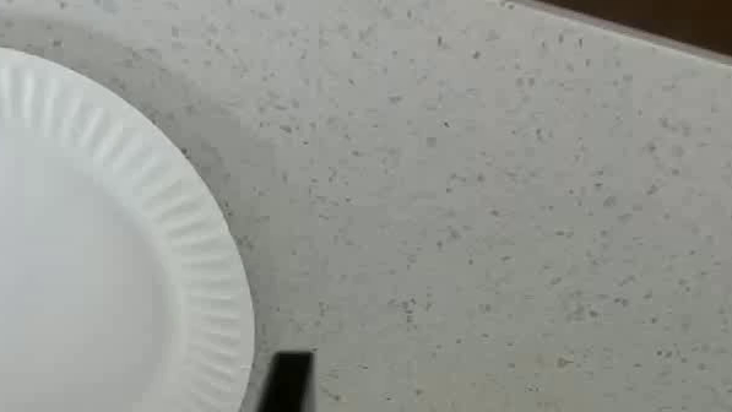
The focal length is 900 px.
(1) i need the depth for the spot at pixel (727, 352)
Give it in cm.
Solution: 39.8 cm
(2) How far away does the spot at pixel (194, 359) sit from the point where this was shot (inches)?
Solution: 15.6 in
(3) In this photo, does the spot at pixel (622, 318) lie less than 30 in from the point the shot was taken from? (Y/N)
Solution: Y
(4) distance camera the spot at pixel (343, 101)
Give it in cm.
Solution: 35.9 cm
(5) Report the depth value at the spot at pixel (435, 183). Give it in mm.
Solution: 371 mm
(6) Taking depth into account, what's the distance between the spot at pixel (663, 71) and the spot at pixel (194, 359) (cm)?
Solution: 23.0 cm
